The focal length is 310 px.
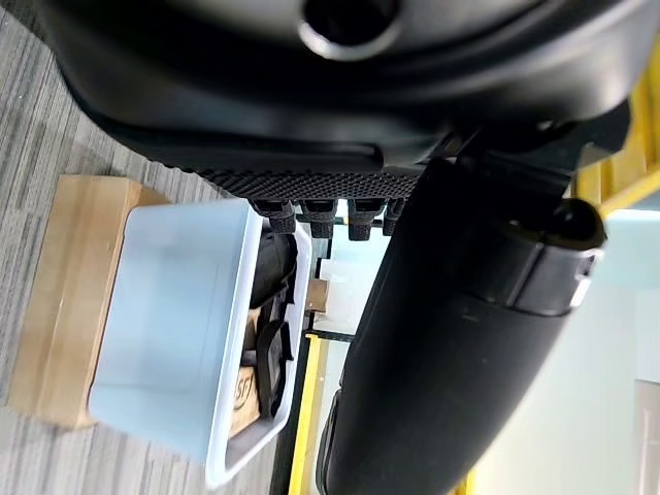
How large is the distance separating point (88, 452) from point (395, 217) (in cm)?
111.1

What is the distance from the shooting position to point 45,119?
0.608 meters

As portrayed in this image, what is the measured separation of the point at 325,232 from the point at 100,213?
2.148 ft

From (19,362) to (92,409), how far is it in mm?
188

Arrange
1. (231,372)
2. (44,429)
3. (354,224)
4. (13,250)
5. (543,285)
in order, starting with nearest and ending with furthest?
(543,285) < (354,224) < (231,372) < (13,250) < (44,429)

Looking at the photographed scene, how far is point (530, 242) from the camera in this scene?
48mm

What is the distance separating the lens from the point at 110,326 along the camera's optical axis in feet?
1.893

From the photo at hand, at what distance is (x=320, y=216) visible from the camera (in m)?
0.157

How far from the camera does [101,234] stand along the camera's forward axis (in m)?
0.614

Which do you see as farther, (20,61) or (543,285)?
(20,61)

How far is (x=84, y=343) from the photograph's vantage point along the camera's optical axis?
0.576m

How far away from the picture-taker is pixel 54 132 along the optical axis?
0.627 meters

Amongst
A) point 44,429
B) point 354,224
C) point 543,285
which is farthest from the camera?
point 44,429

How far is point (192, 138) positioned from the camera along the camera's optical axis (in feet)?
0.182

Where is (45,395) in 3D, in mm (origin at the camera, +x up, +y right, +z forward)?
(-246, -558, 563)

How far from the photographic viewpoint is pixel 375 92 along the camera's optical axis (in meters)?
0.046

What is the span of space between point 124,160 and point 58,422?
23.62 inches

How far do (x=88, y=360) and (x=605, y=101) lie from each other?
2.508 ft

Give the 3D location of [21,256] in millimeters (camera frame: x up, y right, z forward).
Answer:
(12, -650, 605)

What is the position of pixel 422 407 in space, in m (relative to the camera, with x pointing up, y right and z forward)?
(-0.031, 0.016, 0.065)

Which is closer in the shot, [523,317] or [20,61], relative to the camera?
[523,317]

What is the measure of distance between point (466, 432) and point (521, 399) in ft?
0.044

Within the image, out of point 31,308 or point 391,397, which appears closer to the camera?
point 391,397
